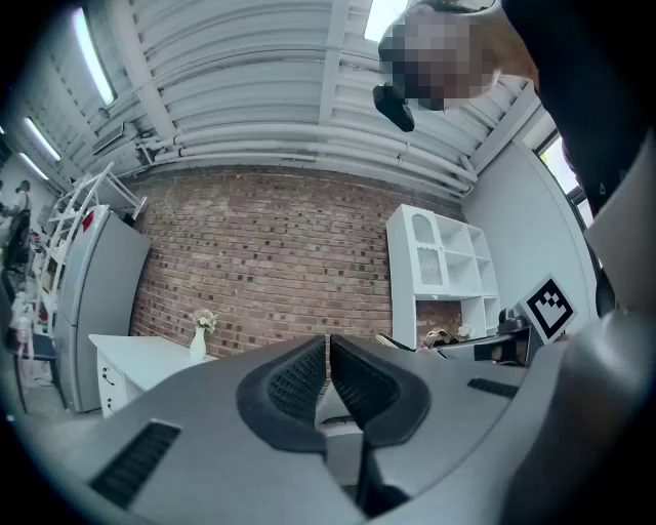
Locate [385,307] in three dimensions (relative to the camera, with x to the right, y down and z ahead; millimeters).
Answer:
(458, 370, 1159)

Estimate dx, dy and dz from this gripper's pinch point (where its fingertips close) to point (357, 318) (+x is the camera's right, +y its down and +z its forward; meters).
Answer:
(0.208, 0.377, 0.990)

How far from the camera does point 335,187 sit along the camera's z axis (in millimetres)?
1540

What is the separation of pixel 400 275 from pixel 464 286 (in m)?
0.642

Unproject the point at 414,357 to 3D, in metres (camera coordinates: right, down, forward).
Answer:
(0.044, 0.050, 0.066)

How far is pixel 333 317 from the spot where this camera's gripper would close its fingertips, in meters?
1.034

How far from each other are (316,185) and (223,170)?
111.5 cm

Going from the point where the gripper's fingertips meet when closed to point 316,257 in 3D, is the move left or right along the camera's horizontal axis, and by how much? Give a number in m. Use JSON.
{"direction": "left", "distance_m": 0.102}

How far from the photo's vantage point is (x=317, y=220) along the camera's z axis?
1352mm

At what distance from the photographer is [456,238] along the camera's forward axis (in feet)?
4.070

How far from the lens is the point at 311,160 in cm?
148.5

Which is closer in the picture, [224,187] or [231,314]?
[231,314]

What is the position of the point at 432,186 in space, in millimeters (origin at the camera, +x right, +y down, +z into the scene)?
(1306, -937, 1631)

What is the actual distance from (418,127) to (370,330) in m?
2.227

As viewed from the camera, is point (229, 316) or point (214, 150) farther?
point (214, 150)

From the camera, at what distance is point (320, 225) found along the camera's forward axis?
1.339 m

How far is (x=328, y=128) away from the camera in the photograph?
1.201 metres

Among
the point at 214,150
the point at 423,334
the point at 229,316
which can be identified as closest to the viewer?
the point at 229,316

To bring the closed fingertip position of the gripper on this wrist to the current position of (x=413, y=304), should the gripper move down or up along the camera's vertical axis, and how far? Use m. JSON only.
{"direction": "down", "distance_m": 0.212}

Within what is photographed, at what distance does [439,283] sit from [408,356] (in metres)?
1.120

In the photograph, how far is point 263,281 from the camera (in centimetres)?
110.0

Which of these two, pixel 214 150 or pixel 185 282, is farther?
pixel 214 150

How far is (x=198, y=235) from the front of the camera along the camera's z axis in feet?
3.771

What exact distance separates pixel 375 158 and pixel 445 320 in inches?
68.29

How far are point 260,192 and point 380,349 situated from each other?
165.3 centimetres

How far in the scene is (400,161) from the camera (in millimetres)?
1394

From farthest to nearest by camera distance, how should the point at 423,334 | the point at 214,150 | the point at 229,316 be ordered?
the point at 214,150 > the point at 423,334 > the point at 229,316
